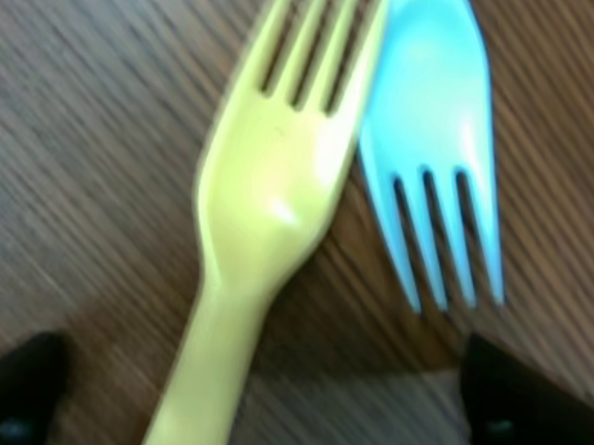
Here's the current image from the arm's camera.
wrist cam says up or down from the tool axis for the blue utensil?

Up.

